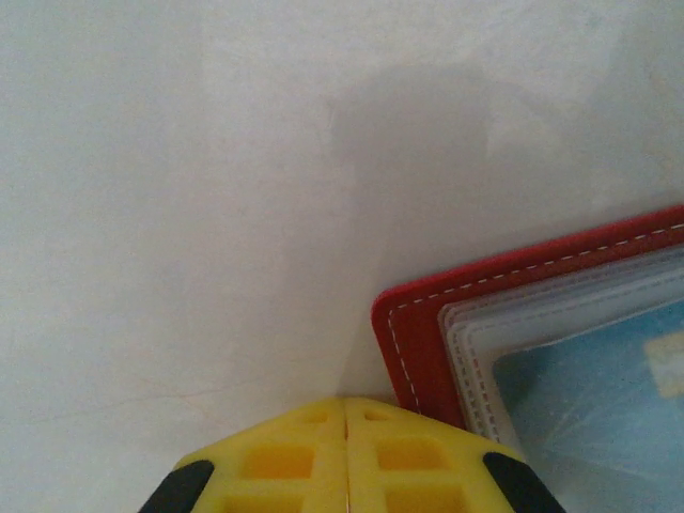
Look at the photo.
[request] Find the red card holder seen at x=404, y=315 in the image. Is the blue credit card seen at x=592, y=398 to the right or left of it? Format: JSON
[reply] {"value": "right"}
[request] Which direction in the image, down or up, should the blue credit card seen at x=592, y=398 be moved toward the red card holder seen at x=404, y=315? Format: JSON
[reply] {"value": "up"}
